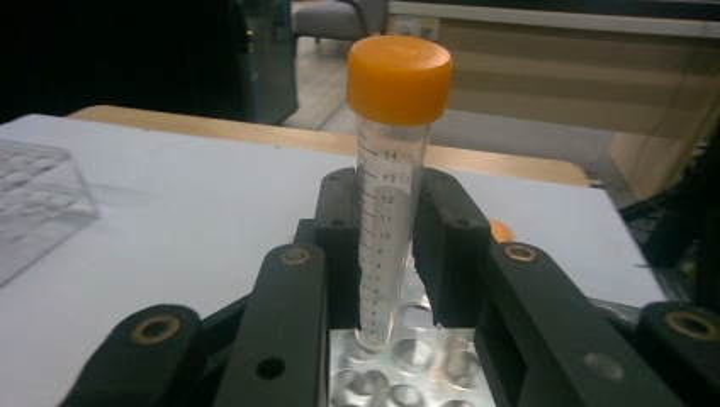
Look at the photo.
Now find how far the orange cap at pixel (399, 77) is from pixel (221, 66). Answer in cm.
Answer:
roughly 155.7 cm
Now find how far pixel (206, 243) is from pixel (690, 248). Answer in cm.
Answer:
roughly 150.2 cm
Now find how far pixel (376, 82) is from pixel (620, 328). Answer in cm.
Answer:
roughly 6.1 cm
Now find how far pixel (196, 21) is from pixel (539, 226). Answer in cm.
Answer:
roughly 137.2 cm
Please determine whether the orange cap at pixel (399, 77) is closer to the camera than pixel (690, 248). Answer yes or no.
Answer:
yes
